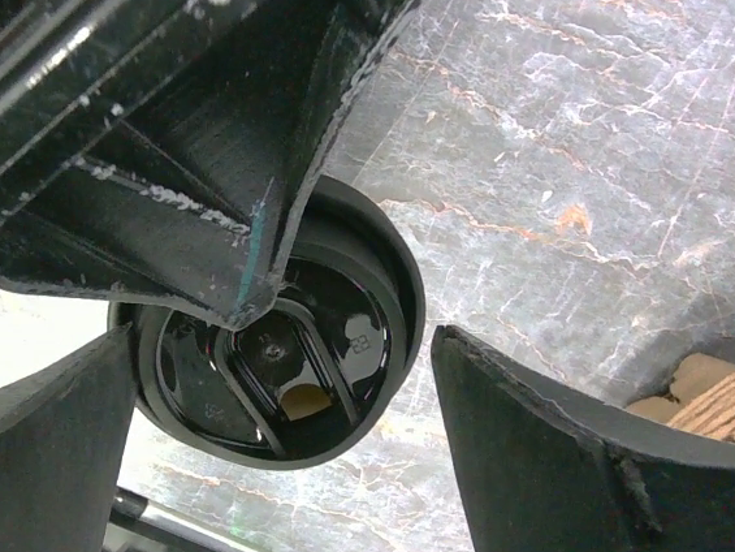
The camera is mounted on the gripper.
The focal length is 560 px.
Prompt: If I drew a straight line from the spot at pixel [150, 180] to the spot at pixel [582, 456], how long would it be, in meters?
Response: Best guess: 0.071m.

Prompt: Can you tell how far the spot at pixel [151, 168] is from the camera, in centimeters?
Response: Looks like 7.9cm.

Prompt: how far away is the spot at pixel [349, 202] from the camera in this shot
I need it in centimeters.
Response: Looks like 14.1cm.

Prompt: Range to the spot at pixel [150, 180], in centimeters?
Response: Depth: 8.0cm.

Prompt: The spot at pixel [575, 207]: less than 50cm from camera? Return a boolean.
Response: True

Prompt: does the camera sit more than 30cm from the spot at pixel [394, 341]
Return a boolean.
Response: False

